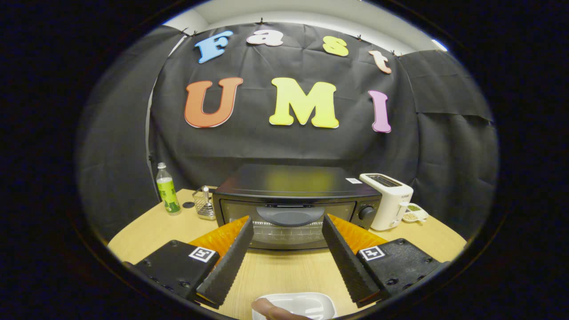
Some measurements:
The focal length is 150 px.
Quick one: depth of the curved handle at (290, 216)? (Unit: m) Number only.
0.225

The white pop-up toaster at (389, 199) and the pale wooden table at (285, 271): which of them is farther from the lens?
white pop-up toaster

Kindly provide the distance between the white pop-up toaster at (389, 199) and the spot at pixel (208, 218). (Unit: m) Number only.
0.536

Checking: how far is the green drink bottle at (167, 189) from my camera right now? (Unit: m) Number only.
0.337

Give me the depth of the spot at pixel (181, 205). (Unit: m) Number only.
0.443

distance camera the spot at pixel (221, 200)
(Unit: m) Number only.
0.225

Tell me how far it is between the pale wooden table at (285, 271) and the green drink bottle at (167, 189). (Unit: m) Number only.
0.426

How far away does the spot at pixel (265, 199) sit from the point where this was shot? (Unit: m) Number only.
0.224

